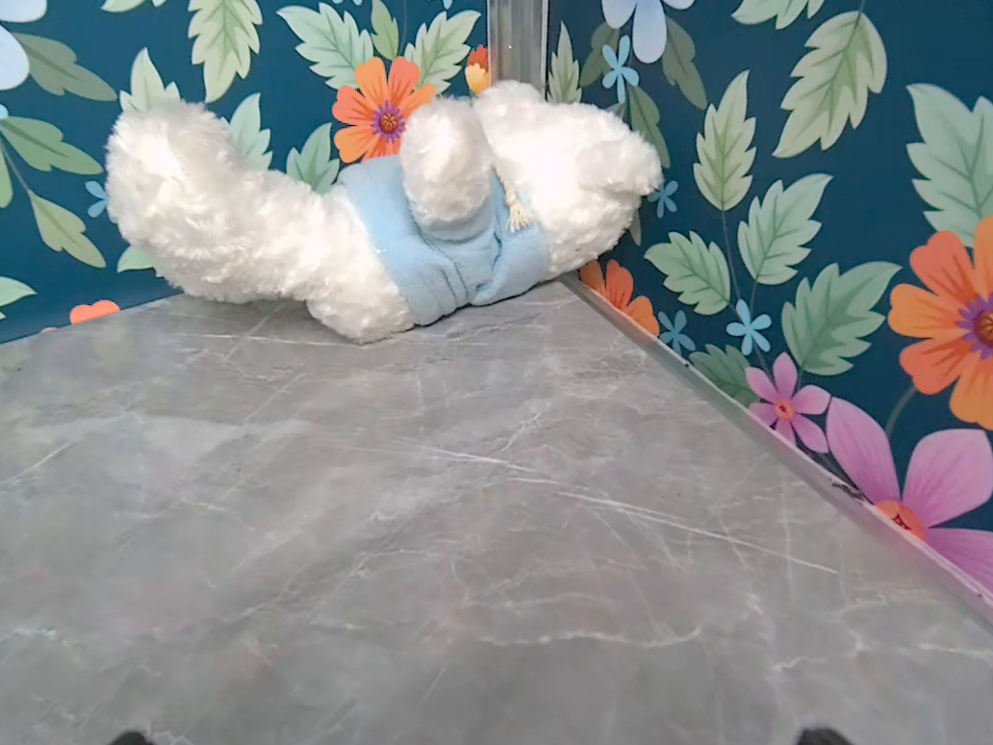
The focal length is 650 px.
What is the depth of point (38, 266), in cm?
42.5
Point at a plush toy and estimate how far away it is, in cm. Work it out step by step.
Location: (510, 187)
Endpoints: (121, 231), (642, 198)
Apparent size = √((642 - 121)² + (231 - 198)²) = 522 px
True size ≈ 27.8 cm
Distance from the camera = focal length × true size / apparent size = 650 × 27.8 / 522 = 34.6 cm
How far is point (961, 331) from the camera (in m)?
0.287
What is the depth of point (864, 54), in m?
0.294
